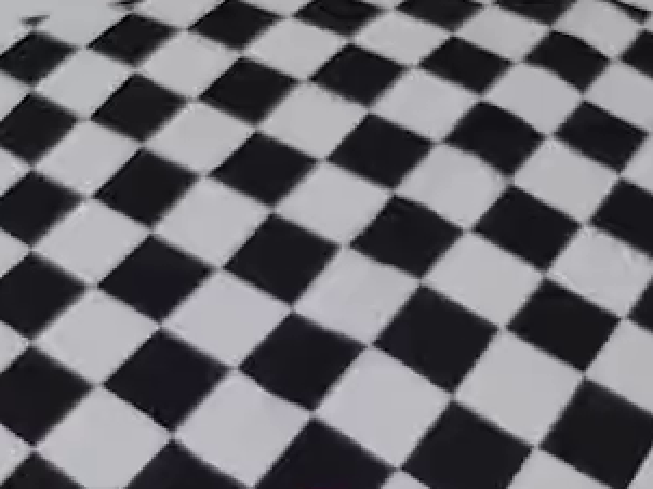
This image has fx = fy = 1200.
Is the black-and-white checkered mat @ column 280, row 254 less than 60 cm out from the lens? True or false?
true
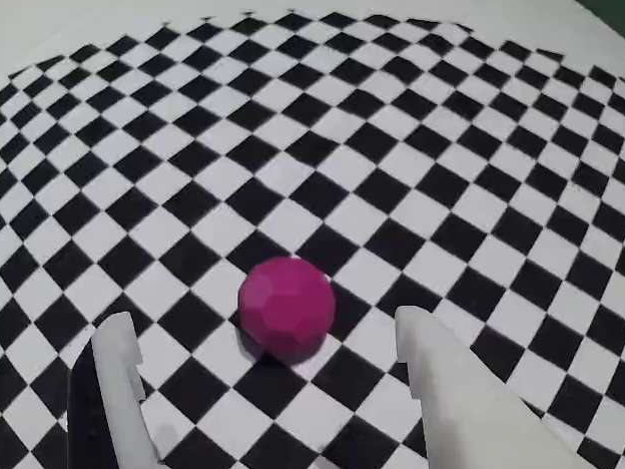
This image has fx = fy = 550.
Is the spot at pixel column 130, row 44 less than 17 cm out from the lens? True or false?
false
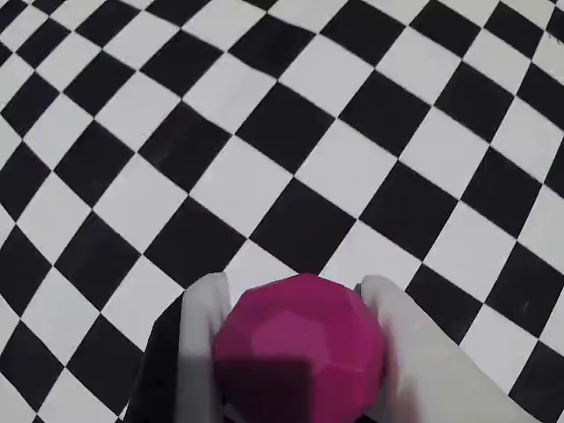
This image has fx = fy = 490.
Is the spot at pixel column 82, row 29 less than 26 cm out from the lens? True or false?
true
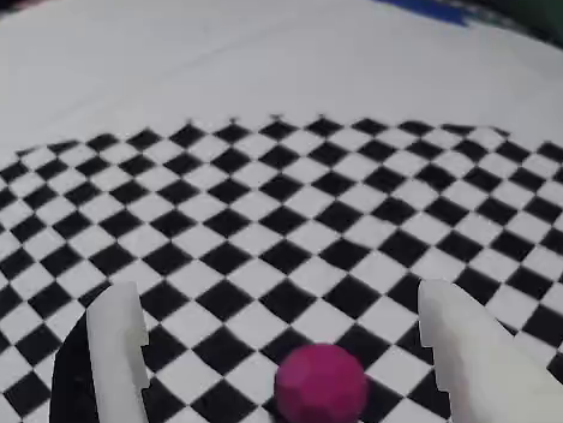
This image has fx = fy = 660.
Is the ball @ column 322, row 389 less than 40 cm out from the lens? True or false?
true
